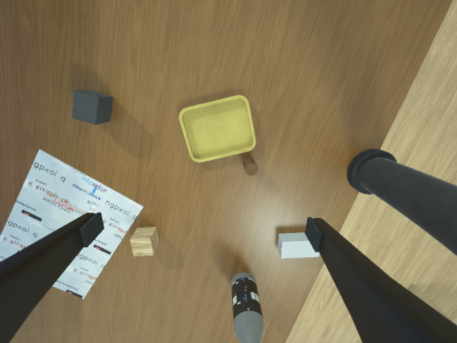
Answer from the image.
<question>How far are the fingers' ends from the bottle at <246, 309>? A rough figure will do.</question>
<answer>about 393 mm</answer>
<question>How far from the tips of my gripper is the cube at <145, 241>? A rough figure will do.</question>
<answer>about 361 mm</answer>
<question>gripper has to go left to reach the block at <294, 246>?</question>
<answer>no</answer>
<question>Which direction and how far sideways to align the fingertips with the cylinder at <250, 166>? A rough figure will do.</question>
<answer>right: 51 mm</answer>
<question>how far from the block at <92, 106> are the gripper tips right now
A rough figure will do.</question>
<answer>about 316 mm</answer>
